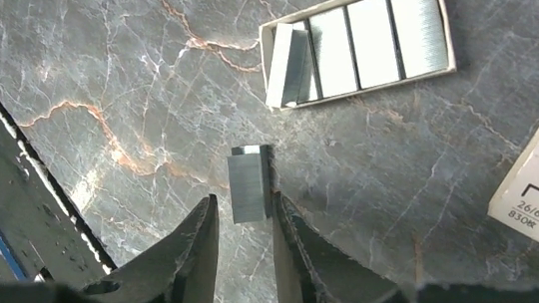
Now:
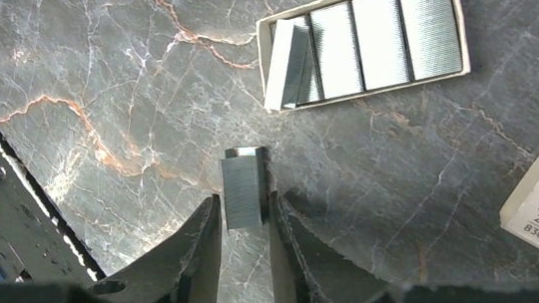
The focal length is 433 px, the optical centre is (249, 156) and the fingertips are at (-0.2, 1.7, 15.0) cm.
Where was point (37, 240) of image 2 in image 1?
[56, 238]
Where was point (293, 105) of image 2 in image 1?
[294, 103]
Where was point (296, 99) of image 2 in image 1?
[297, 98]
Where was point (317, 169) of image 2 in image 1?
[318, 165]
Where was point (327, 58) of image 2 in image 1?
[325, 59]
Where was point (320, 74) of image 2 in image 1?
[319, 74]
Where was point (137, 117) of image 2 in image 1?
[150, 119]
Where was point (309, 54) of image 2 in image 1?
[309, 56]
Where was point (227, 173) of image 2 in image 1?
[234, 170]
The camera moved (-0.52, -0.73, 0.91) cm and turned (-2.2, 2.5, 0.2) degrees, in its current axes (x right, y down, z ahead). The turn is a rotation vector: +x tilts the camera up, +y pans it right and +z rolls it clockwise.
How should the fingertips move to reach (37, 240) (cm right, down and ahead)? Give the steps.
In image 1: (56, 238)
Lens distortion: small
Without the rotation = (56, 238) rotated by (2.2, -2.5, -0.2) degrees = (35, 223)
Shift in y = 223 - 240 = -17 px
Pixels from centre = 223 - 156 = 67 px
Depth = (focal length · move down - pixels from centre · move ahead) / shift = (433 · (-0.73) - 67 · 0.91) / (-17) = (-316.09 - 60.97) / (-17) = -377.06 / (-17) = 22.2 cm
Right of the camera = (x - centre x) · depth / focal length = (37 - 249) · 22.2 / 433 = -10.9 cm
Down from the camera = (y - centre y) · depth / focal length = (240 - 156) · 22.2 / 433 = 4.3 cm
From the fingertips = (right, down, depth) - fingertips = (-10.9, 4.3, 22.2) - (-0.2, 1.7, 15.0) = (-10.7, 2.6, 7.2) cm
Between the fingers? no
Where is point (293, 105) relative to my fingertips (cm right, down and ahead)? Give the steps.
In image 1: (294, 103)
Lens distortion: small
Without the rotation = (294, 103) rotated by (2.2, -2.5, -0.2) degrees = (275, 86)
Shift in y = 86 - 105 = -19 px
Pixels from centre = 86 - 156 = -70 px
Depth = (focal length · move down - pixels from centre · move ahead) / shift = (433 · (-0.73) - (-70) · 0.91) / (-19) = (-316.09 - (-63.7)) / (-19) = -252.39 / (-19) = 13.3 cm
Right of the camera = (x - centre x) · depth / focal length = (293 - 249) · 13.3 / 433 = 1.4 cm
Down from the camera = (y - centre y) · depth / focal length = (105 - 156) · 13.3 / 433 = -1.6 cm
From the fingertips = (right, down, depth) - fingertips = (1.4, -1.6, 13.3) - (-0.2, 1.7, 15.0) = (1.6, -3.3, -1.7) cm
Between the fingers? no
